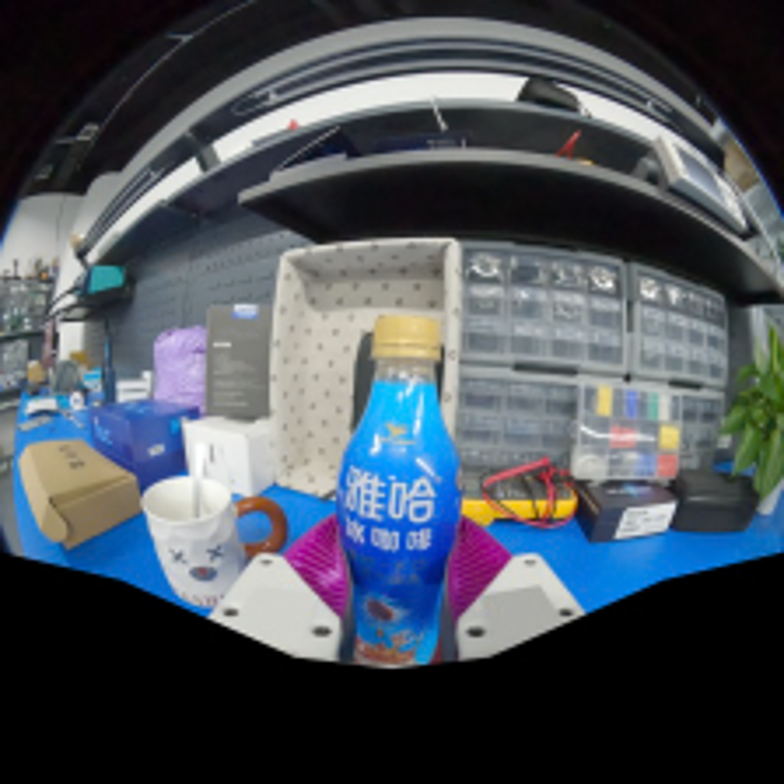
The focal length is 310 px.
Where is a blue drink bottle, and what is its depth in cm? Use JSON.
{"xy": [397, 491], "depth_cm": 10.2}
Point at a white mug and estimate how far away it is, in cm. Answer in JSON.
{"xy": [194, 530], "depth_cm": 15.7}
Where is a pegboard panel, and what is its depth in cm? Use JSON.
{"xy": [243, 271], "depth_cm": 73.0}
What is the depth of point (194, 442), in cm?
39.6
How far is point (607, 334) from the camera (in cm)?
36.8
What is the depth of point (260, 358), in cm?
47.6
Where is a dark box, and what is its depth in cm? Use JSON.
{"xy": [631, 512], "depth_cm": 26.0}
